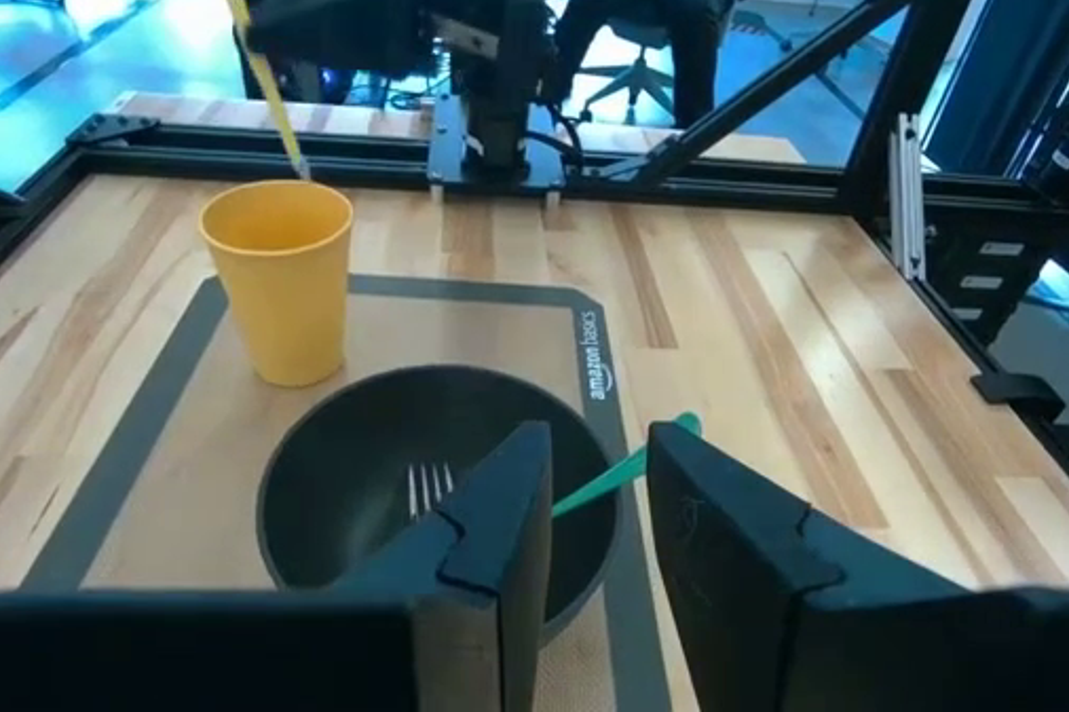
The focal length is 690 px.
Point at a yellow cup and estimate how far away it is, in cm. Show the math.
Location: (275, 225)
Endpoints: (276, 182), (276, 383)
Span in the image = 383 - 182 = 201 px
Actual span: about 12.2 cm
Distance from the camera = focal length * actual span / span in the image = 690 * 12.2 / 201 = 41.9 cm
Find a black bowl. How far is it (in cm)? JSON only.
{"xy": [432, 415], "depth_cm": 35.6}
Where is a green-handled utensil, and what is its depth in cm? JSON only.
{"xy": [628, 467], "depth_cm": 29.8}
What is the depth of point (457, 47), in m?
0.34
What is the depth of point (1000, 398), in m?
0.49
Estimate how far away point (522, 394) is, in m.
0.35
